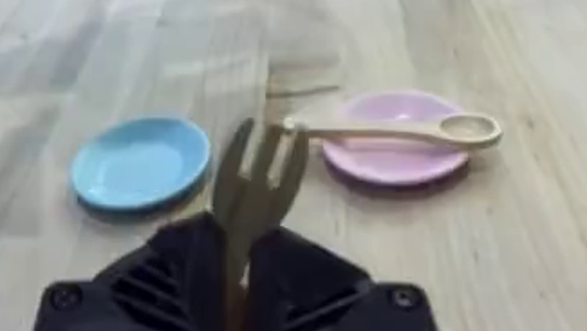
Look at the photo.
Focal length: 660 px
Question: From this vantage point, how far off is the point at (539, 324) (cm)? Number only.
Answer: 26.7

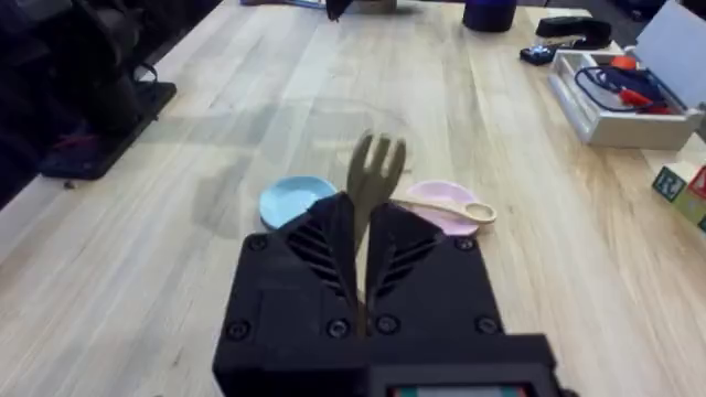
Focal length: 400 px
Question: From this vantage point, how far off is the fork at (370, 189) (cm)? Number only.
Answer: 19.7

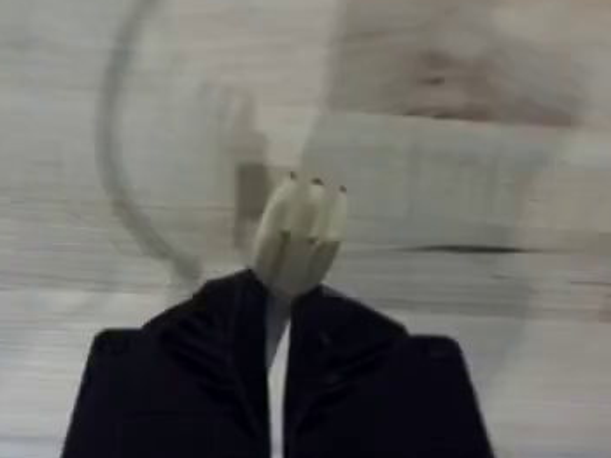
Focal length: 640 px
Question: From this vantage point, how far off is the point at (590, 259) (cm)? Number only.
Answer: 30.3

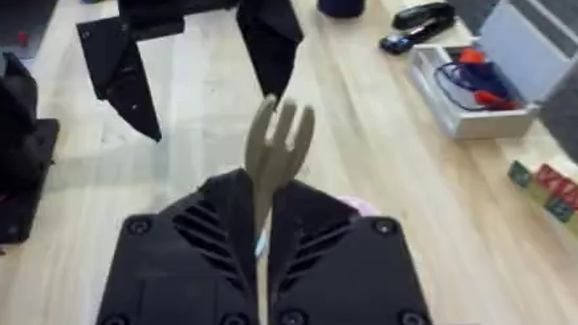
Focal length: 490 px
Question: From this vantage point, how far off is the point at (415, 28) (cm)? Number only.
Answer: 86.2

